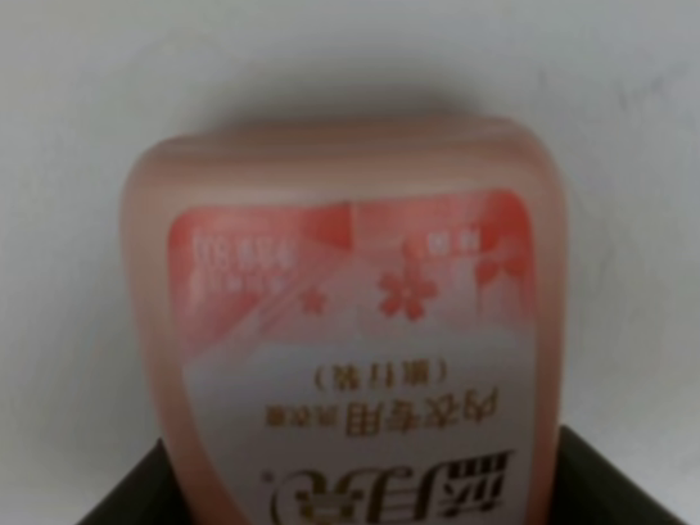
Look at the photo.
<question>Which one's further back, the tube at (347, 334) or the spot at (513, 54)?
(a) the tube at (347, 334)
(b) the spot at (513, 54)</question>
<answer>b</answer>
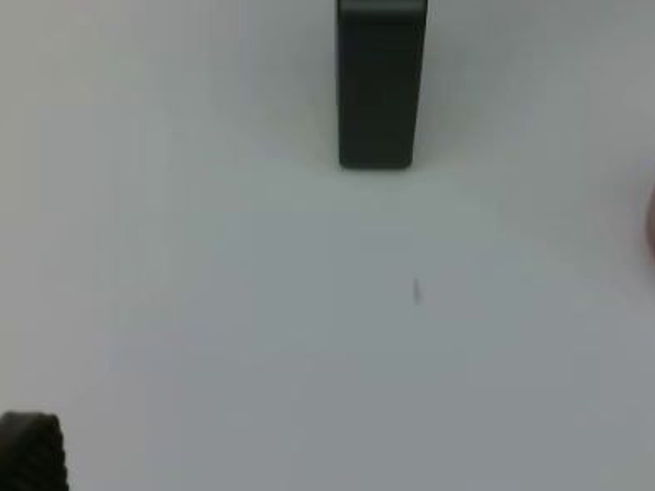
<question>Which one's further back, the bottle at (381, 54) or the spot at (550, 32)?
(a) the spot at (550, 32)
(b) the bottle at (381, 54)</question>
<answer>a</answer>
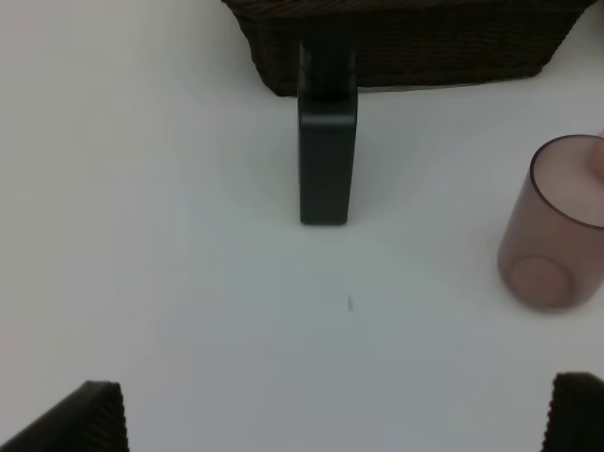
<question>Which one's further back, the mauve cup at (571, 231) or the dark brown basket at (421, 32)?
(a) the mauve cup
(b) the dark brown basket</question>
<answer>b</answer>
